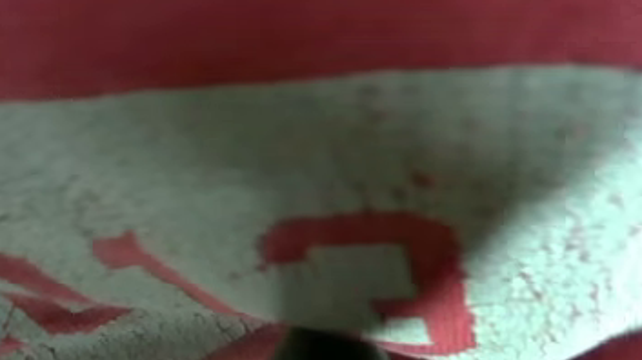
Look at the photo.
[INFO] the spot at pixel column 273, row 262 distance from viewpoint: 8 centimetres.
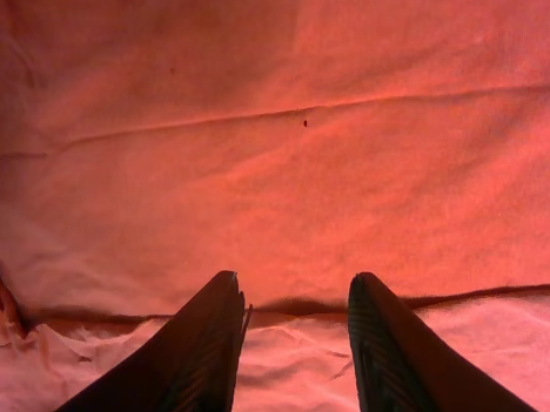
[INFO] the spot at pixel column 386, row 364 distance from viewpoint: 7 centimetres.
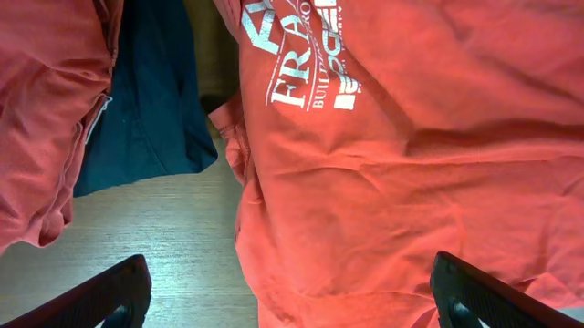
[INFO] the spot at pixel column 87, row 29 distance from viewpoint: 15 centimetres.
